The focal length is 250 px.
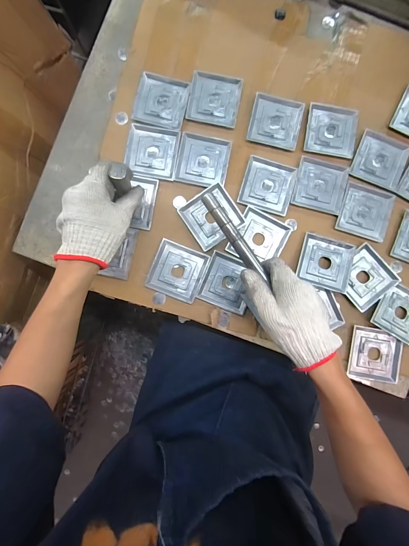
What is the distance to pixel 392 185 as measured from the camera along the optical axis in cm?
45.3

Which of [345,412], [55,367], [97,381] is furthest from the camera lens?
[97,381]

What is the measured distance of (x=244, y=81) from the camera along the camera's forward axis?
1.493ft

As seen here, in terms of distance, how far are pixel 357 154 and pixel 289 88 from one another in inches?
6.77

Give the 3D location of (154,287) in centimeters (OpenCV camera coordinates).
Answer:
(-8.9, 2.6, 44.0)

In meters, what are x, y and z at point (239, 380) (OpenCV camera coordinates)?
(0.063, 0.190, 0.443)

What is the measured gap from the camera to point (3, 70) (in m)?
0.474

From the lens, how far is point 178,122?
0.447 m

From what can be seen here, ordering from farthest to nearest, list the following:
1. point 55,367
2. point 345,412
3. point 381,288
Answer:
1. point 381,288
2. point 55,367
3. point 345,412

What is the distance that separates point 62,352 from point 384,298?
20.40 inches

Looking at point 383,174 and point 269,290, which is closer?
point 269,290

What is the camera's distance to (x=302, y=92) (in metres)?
0.457

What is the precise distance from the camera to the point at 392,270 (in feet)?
1.434

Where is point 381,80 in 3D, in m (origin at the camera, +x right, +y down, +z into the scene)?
(0.328, -0.355, 0.461)

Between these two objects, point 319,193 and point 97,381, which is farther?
point 97,381

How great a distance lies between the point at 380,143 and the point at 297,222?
21.4cm

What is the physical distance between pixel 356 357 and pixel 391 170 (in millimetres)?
342

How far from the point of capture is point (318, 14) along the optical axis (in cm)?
46.6

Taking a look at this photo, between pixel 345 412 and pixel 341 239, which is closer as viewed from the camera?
pixel 345 412

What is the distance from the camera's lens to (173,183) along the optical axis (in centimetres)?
44.5

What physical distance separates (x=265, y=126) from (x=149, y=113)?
209 millimetres

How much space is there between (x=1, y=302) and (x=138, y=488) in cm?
39.9

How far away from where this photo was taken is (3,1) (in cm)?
42.8
